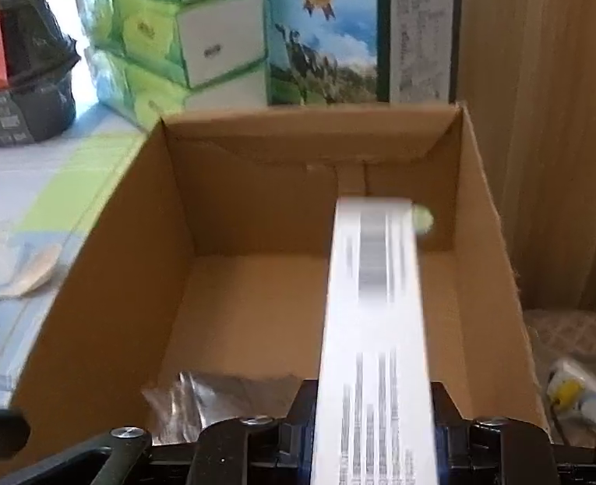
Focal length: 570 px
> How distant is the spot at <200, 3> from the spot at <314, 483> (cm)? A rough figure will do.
51
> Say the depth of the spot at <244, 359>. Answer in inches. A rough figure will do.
17
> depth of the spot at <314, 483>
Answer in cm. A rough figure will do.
8
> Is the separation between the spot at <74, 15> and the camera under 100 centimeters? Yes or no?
Yes
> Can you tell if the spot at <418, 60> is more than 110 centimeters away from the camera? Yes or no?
No
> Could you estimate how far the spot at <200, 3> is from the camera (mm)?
516
